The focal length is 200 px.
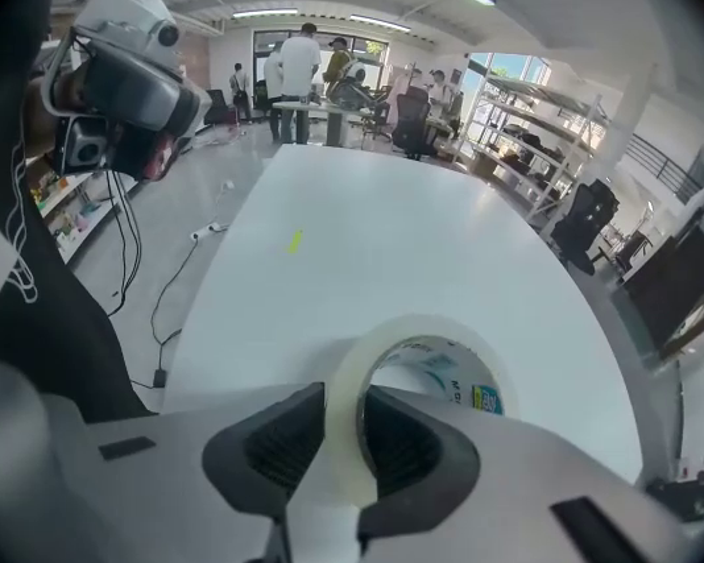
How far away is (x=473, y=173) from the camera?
308.8cm

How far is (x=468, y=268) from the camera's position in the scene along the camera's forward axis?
25.8 cm

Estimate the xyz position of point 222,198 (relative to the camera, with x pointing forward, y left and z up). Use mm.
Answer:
(1637, 1246, 810)

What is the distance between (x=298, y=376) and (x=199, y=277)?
4.289 ft

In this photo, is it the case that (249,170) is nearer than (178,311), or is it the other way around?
(178,311)

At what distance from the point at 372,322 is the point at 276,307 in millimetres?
91

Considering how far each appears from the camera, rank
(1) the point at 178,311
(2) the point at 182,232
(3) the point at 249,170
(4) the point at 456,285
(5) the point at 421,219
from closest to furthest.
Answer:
1. (4) the point at 456,285
2. (5) the point at 421,219
3. (1) the point at 178,311
4. (2) the point at 182,232
5. (3) the point at 249,170

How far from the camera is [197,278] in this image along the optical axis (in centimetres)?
105.6

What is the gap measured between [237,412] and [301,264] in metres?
0.151

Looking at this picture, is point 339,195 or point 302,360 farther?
point 339,195

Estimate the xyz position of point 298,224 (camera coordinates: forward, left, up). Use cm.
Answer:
(25.0, 6.9, 7.4)

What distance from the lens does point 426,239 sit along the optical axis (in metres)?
0.278

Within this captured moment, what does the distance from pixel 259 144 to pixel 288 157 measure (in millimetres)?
3327

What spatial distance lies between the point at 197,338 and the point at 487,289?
1.089 ft

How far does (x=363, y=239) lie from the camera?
9.95 inches

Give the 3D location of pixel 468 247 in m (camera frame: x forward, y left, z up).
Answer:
(0.289, -0.185, 0.055)

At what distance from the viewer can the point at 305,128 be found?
5.958 ft

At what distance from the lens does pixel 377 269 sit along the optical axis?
8.87 inches

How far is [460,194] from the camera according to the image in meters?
0.410

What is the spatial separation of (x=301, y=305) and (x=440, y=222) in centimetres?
27.0

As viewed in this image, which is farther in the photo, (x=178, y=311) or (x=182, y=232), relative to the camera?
(x=182, y=232)

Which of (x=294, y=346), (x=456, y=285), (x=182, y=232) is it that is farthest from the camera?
(x=182, y=232)

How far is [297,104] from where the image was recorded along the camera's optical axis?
142.5 cm
